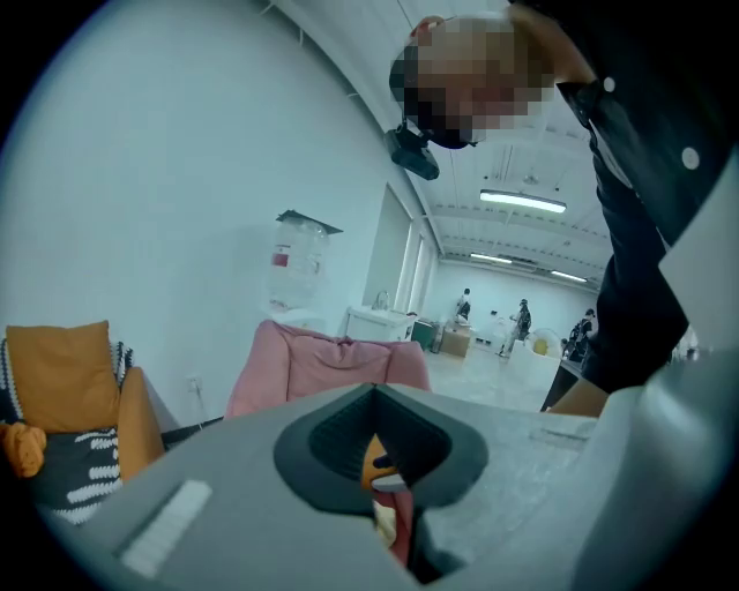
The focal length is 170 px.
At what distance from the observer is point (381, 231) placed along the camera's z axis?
2.205 m

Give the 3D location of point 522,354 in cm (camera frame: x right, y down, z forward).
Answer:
(302.2, 116.2, 269.7)

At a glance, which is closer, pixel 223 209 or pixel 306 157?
pixel 223 209

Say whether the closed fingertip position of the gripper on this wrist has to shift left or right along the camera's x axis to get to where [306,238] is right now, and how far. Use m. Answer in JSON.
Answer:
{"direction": "left", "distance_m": 0.309}

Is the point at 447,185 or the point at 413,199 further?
the point at 413,199

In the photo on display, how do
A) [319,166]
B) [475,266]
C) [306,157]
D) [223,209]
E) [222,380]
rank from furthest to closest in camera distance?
1. [475,266]
2. [319,166]
3. [306,157]
4. [222,380]
5. [223,209]

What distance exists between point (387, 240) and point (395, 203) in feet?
2.059

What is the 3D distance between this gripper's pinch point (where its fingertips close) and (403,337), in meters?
1.919

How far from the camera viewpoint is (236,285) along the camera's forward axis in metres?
0.788

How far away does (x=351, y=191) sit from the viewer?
1395mm

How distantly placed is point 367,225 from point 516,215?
2.749 meters

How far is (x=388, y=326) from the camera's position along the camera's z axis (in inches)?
59.28

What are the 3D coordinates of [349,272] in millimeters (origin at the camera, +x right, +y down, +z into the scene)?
(-188, -217, 1597)

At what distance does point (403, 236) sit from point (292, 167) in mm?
2313

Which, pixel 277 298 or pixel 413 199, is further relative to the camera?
pixel 413 199

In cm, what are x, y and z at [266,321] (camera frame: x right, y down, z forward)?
(-36.3, 8.9, 55.8)

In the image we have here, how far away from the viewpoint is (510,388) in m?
2.212

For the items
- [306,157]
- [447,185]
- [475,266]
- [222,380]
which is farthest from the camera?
[475,266]

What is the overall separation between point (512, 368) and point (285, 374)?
13.853ft

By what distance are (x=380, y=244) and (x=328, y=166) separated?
125.3 cm

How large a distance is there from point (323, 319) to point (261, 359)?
1.454 ft

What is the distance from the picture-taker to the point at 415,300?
13.384ft

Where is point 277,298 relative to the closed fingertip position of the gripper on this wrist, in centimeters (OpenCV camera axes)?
(-45.1, -4.4, 67.4)

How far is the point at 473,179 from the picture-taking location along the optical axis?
1.963 m

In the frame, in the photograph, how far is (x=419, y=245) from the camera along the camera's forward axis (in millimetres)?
3662

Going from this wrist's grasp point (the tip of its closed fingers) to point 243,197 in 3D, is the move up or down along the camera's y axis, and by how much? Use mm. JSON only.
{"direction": "up", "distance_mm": 560}

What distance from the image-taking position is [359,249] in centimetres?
167.1
